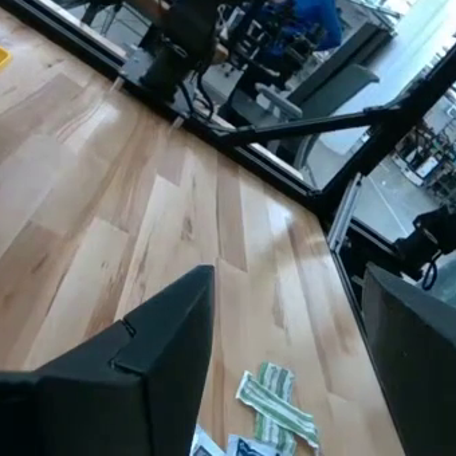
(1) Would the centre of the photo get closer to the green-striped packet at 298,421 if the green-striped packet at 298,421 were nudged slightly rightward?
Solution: no
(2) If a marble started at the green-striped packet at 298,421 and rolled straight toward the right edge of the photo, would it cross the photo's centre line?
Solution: no
